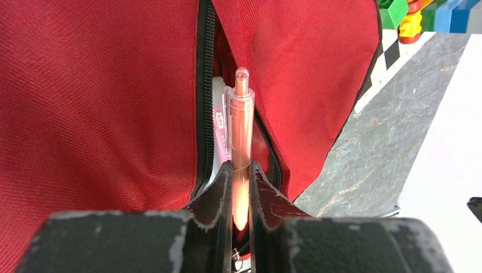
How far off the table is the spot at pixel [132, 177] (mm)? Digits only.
118
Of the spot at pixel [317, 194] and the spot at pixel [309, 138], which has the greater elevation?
spot at pixel [309, 138]
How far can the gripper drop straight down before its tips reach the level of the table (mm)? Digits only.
129
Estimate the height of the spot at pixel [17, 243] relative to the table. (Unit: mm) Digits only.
138
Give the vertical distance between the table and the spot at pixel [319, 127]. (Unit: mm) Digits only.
53
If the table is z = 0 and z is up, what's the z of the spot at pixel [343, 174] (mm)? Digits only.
0
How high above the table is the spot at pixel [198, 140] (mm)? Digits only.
125
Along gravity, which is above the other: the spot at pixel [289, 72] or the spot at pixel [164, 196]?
spot at pixel [164, 196]
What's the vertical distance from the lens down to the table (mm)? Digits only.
238
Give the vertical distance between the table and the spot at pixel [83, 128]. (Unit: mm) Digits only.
122
